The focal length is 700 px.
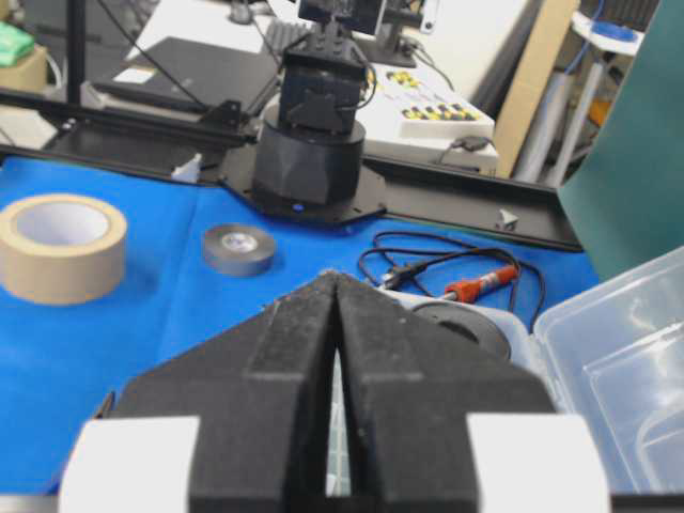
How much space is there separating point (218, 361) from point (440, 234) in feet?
2.209

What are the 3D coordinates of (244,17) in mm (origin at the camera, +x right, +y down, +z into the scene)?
(-225, -599, 1671)

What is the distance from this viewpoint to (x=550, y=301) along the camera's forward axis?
26.04 inches

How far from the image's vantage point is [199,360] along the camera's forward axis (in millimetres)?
106

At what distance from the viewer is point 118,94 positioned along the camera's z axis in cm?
105.8

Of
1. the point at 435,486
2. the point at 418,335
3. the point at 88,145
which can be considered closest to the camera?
the point at 435,486

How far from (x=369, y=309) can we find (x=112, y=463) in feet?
0.202

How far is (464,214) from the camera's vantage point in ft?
2.682

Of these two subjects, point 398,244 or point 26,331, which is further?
point 398,244

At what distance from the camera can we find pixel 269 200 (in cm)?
76.2

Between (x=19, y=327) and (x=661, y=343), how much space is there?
0.473m

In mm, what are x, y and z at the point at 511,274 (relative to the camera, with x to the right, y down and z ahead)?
(170, 7, 682)

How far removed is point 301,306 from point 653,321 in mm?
346

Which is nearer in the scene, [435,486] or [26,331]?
[435,486]

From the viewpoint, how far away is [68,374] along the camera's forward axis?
1.718 feet

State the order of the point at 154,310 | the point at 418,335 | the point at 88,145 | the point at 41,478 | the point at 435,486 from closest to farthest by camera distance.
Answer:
1. the point at 435,486
2. the point at 418,335
3. the point at 41,478
4. the point at 154,310
5. the point at 88,145

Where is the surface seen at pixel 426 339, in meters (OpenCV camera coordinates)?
(0.014, 0.012, 0.112)

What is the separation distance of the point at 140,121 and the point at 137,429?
2.961ft

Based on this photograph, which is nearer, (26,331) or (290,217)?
(26,331)

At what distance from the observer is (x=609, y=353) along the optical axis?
1.399ft

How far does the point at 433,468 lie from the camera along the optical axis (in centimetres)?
8.0

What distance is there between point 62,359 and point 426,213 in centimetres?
44.1

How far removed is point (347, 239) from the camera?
726mm
